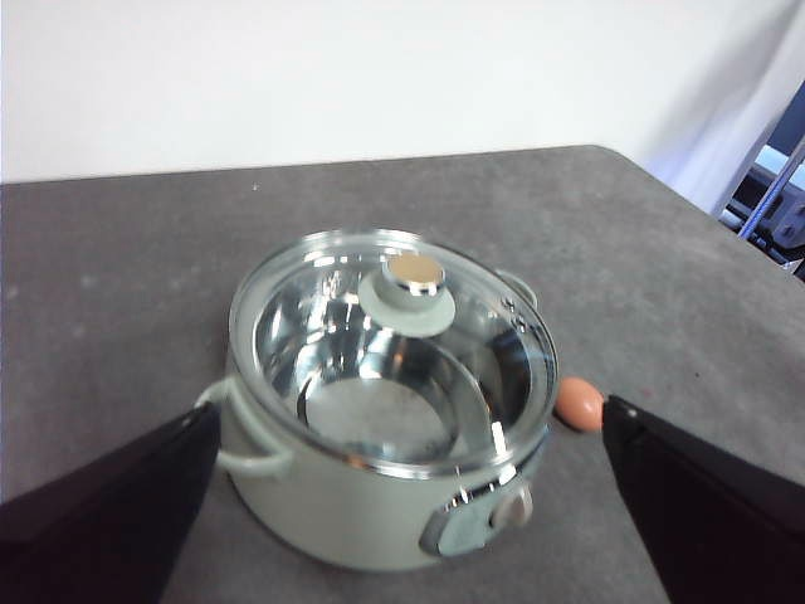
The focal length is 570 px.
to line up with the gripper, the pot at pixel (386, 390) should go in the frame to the right.
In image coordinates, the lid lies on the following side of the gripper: left.
